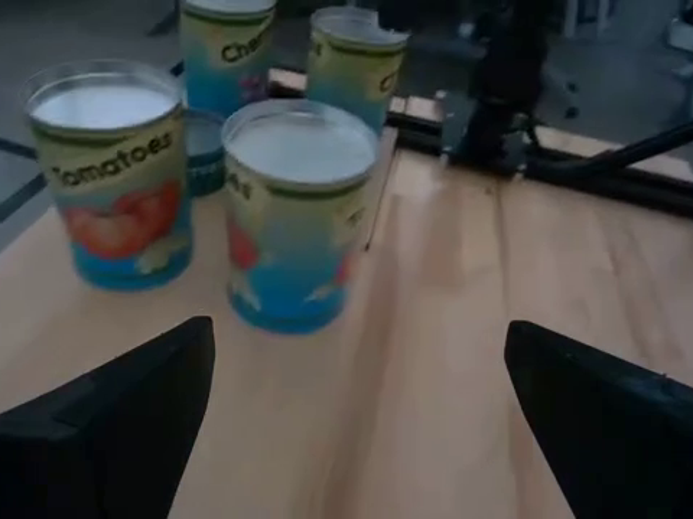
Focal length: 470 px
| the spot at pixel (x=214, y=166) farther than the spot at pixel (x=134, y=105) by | 11 centimeters. |
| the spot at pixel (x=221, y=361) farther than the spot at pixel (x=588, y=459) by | 31 centimeters. |
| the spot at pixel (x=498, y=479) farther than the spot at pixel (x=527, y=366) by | 26 centimeters. |
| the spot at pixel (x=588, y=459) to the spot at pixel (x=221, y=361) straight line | 35 centimeters. |
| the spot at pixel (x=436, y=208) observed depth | 62 centimeters. |
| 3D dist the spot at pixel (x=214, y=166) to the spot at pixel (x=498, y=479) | 31 centimeters. |
